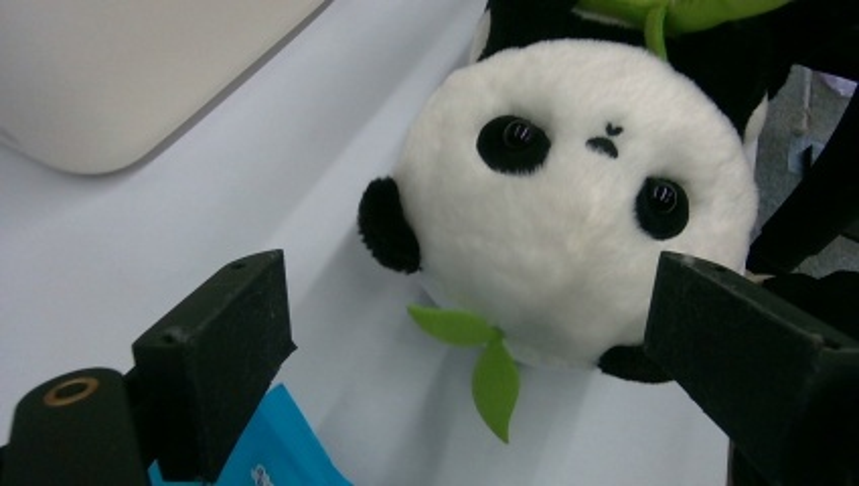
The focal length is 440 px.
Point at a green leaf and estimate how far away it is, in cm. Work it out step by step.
Position in the image: (493, 379)
Edges: (495, 341), (495, 434)
Span in pixels = 434 - 341 = 93 px
Physical span ≈ 3.2 cm
Depth = focal length · physical span / span in pixels = 440 · 3.2 / 93 = 15.1 cm
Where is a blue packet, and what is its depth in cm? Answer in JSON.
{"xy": [278, 458], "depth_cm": 14.4}
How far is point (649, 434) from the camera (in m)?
0.20
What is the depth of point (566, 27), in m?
0.18
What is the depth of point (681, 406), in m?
0.20
